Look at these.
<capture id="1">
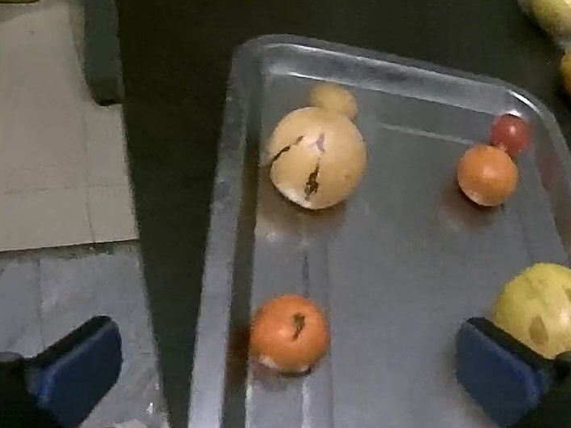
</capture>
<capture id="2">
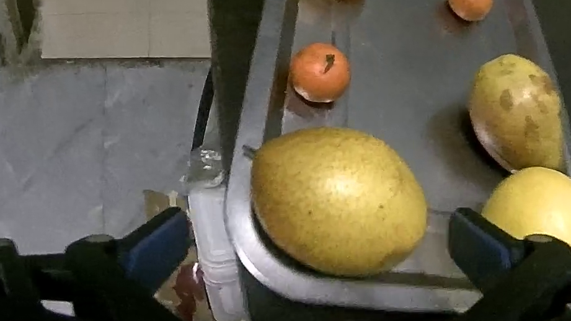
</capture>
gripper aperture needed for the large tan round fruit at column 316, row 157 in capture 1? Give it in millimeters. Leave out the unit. 46
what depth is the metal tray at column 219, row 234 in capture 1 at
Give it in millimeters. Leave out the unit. 243
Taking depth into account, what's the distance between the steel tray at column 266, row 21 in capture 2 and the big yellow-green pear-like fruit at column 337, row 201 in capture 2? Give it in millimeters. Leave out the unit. 117
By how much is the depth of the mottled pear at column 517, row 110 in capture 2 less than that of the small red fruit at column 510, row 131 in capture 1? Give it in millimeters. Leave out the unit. 111
